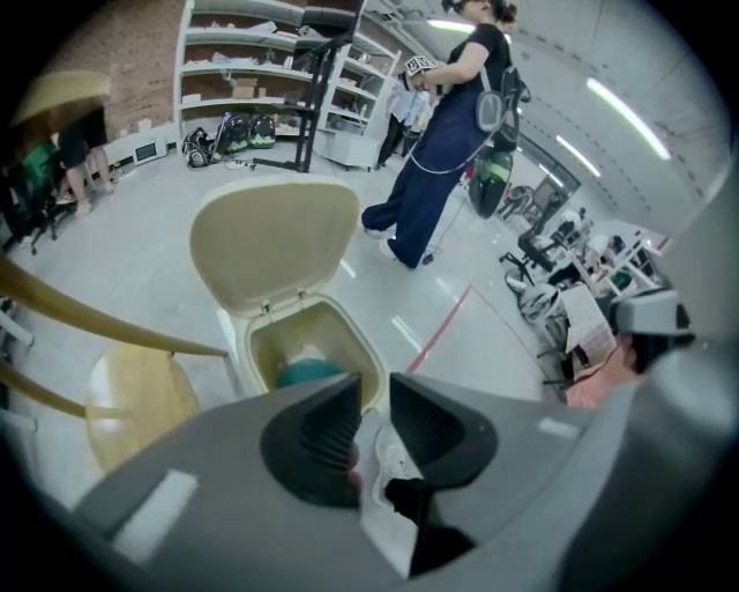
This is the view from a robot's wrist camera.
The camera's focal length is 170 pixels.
The surface at (443, 234) is further than the surface at (413, 325) by how much, in centimetres? Return JSON. -> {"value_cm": 82.6}
How far does the bin seen at (346, 341) sit from the surface at (393, 252), in centimetres? Return JSON. -> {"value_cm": 82.8}
How far back from the lens is the bin seen at (346, 341), in centimetres? Return JSON. -> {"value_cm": 36.7}
Tell me the distance from the viewpoint to the surface at (393, 252). Give it in centimetres. Return JSON. -> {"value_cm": 109.6}
